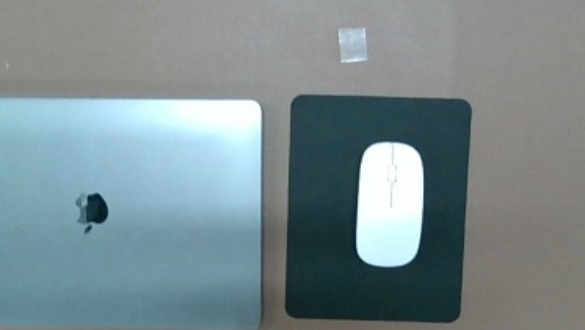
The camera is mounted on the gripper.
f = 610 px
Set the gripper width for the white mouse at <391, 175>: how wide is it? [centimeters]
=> 5.9 cm.
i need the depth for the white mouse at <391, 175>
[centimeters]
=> 55.4 cm.
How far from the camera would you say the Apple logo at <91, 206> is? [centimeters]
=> 55.0 cm.
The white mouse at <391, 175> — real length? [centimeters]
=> 11.4 cm.
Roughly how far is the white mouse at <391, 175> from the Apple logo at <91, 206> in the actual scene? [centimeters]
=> 27.3 cm.
